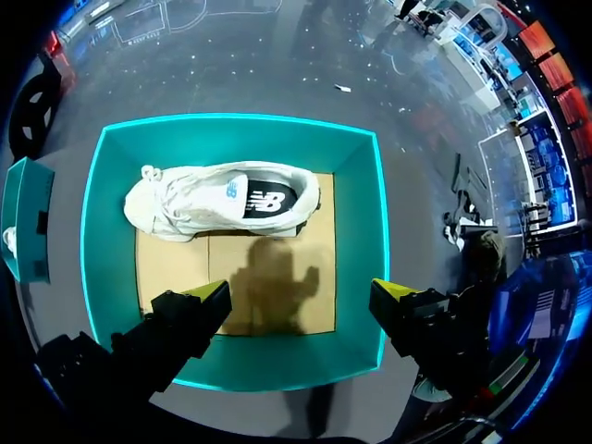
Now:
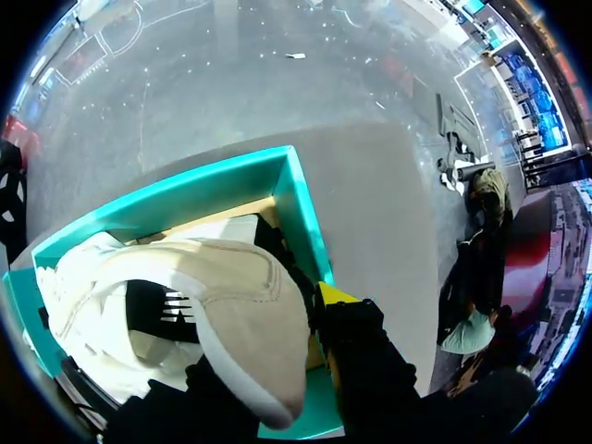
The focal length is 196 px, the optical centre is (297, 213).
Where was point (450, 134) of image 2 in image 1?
[462, 192]
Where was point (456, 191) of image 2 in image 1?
[456, 246]
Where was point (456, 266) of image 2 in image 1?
hidden
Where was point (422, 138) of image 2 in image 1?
[435, 190]
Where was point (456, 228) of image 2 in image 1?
[449, 279]
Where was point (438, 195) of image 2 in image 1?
[439, 244]
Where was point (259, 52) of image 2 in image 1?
[311, 76]
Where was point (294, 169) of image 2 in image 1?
[373, 143]
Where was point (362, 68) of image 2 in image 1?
[395, 116]
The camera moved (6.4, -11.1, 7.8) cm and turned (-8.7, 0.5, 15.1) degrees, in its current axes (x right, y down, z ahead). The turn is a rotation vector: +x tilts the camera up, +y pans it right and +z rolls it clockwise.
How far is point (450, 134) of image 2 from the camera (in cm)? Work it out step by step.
Match in image 1: (462, 192)
Lens distortion: too large to triangulate
Depth ~ 142.2 cm
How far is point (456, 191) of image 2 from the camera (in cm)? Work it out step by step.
Match in image 1: (456, 246)
Lens distortion: too large to triangulate
Depth ~ 137.1 cm
